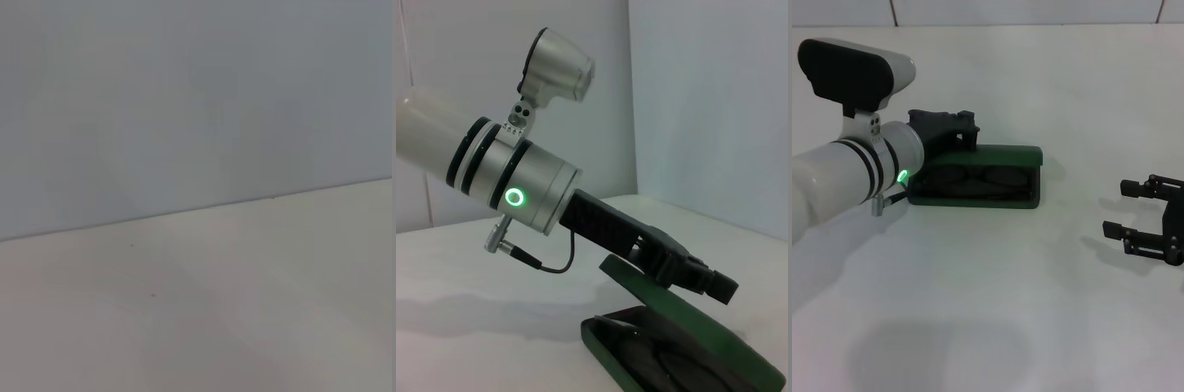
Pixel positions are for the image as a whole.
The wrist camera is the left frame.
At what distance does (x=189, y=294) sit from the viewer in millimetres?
292

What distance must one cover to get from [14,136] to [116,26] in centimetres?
8.3

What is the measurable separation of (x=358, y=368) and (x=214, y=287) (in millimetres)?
87

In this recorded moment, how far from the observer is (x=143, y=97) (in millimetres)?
312

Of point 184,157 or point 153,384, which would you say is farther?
point 184,157

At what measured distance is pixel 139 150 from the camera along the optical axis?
0.331 meters

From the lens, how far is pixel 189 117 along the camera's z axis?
334mm

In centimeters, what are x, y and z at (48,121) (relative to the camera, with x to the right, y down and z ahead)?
(-8.3, -4.2, 29.5)

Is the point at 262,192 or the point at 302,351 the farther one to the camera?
the point at 262,192

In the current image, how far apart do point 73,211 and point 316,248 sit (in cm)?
16.0

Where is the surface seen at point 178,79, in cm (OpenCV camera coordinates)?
(-1.0, -7.1, 31.6)

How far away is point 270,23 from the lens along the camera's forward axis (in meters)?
0.323

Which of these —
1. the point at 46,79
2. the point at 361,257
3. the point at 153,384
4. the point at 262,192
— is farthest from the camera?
the point at 262,192

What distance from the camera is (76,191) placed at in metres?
0.325

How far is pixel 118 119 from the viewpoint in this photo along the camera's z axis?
0.312m

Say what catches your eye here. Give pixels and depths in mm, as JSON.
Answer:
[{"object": "pale tiled wall", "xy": [188, 93], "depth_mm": 323}]

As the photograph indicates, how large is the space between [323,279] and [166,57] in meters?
0.163

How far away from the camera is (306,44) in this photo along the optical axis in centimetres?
34.4
